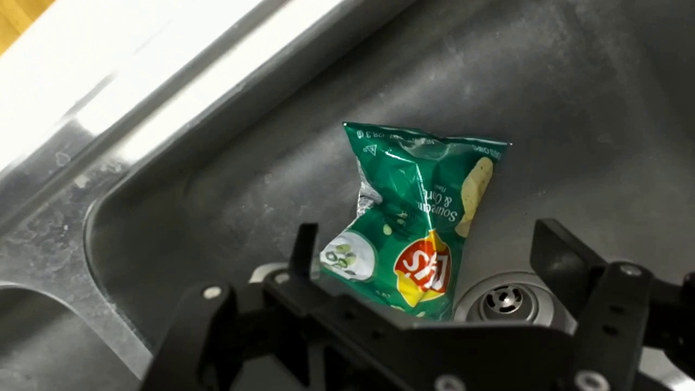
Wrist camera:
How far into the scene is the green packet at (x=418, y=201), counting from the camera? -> 26.5 centimeters
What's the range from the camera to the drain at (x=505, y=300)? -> 36.6 centimeters
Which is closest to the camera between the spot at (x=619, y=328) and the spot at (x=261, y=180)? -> The spot at (x=619, y=328)
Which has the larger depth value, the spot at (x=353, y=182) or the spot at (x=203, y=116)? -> The spot at (x=353, y=182)
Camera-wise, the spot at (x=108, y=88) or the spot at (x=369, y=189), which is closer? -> The spot at (x=108, y=88)
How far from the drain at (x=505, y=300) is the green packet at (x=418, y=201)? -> 16.9 centimeters
